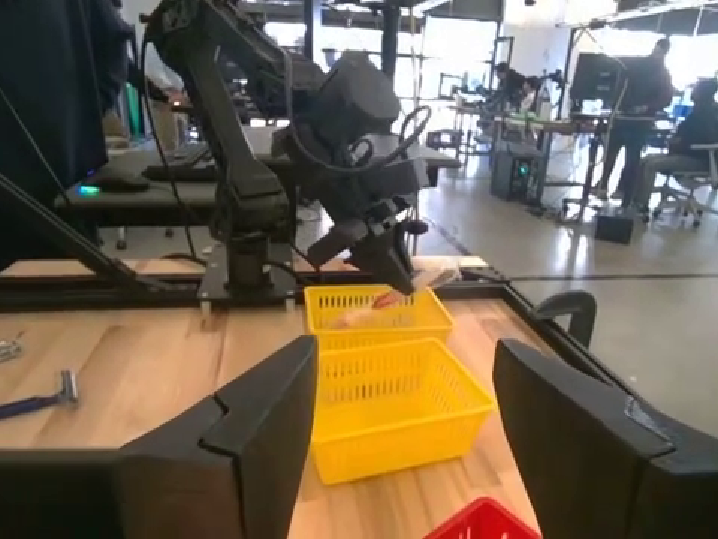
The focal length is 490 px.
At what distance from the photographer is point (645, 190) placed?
409.0 cm

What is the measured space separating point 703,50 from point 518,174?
194.9 centimetres

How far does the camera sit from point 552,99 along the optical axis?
425.3 cm

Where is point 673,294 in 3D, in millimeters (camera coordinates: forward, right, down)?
(2914, 1927, 151)

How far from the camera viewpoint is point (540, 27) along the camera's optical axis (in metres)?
4.225

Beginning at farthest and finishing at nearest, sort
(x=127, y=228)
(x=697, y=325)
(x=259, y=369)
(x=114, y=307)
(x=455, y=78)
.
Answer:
1. (x=455, y=78)
2. (x=697, y=325)
3. (x=127, y=228)
4. (x=114, y=307)
5. (x=259, y=369)

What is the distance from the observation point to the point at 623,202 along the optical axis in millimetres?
4193

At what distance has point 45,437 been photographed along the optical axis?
403 mm

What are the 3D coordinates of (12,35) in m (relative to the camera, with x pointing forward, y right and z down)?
(0.832, -0.585, -0.396)

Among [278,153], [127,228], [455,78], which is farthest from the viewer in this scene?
[455,78]

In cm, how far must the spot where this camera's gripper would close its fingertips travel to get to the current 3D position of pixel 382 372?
36.6

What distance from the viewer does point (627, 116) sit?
144.92 inches

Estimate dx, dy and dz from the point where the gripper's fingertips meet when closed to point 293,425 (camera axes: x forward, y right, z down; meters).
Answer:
(-0.025, -0.024, 0.008)

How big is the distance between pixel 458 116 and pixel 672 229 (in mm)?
2173

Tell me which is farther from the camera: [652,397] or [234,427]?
[652,397]

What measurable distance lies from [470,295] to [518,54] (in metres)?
4.267

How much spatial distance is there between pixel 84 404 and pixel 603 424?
485 mm

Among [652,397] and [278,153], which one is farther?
[652,397]

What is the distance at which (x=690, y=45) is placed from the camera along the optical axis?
431.3cm

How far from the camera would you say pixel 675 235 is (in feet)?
13.438

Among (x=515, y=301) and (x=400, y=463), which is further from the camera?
(x=515, y=301)

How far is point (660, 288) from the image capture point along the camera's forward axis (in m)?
2.981

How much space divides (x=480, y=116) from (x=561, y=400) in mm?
4724

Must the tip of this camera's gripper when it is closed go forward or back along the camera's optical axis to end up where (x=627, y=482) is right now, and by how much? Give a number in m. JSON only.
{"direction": "back", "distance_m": 0.048}

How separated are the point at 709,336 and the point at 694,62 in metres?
3.208

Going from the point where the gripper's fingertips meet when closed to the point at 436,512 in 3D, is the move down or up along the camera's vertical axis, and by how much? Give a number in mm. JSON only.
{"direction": "down", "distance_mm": 157}

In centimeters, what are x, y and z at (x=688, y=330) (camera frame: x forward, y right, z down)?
(247.5, 171.7, 31.6)
